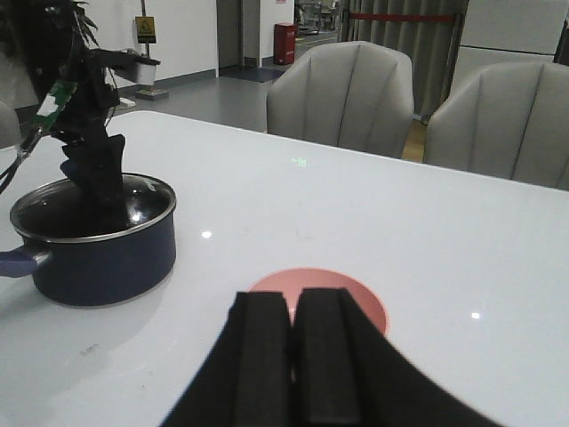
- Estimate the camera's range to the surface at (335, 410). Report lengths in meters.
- about 0.076 m
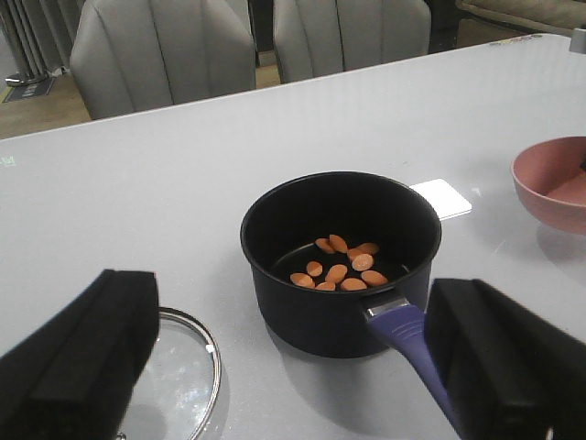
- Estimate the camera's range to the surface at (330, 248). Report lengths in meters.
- about 0.477 m
